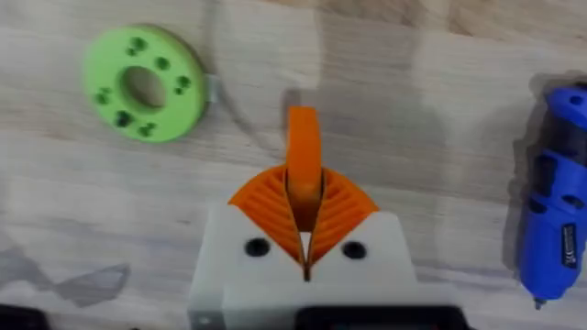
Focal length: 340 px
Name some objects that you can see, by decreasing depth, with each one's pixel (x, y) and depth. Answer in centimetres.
blue electric screwdriver: [555, 236]; 28.0 cm
green plastic ring: [153, 49]; 23.9 cm

